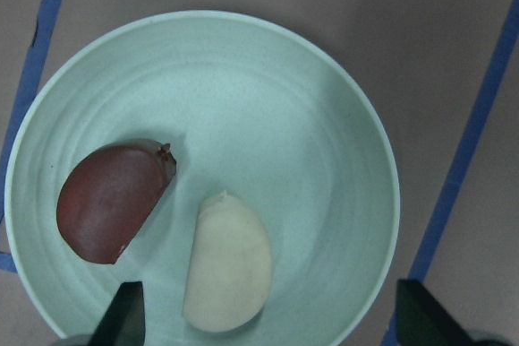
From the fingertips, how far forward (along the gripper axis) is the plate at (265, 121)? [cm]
7.2 centimetres.

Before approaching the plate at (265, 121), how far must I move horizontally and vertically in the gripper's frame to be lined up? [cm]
0.4 centimetres right, then 6.1 centimetres up.

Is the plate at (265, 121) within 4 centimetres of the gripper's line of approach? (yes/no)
No.

